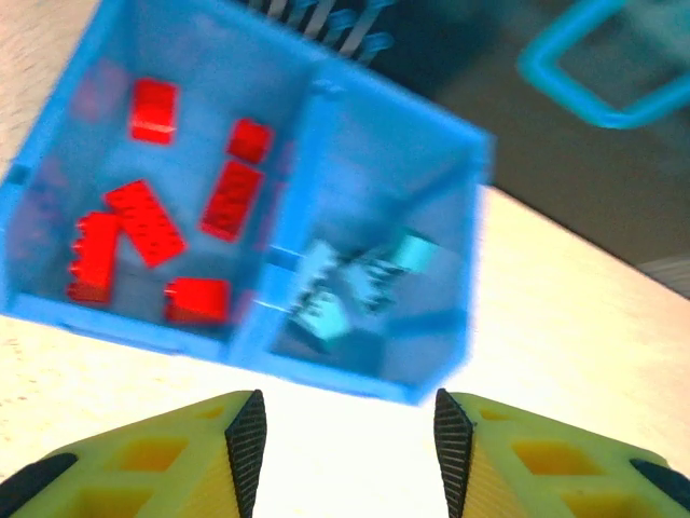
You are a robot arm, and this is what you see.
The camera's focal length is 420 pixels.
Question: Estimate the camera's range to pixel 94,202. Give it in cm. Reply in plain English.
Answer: The estimated depth of pixel 94,202 from the camera is 32.4cm.

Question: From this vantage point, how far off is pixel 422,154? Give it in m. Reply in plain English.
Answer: In camera coordinates, pixel 422,154 has a depth of 0.396m.

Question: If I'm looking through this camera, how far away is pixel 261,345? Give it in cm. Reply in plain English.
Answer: From the lens, pixel 261,345 is about 27.8cm away.

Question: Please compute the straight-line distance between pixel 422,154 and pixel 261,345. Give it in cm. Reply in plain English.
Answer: Straight-line distance, pixel 422,154 to pixel 261,345: 23.3cm.

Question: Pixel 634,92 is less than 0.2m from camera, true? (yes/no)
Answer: no

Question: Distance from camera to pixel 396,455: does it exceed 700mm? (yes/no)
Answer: no

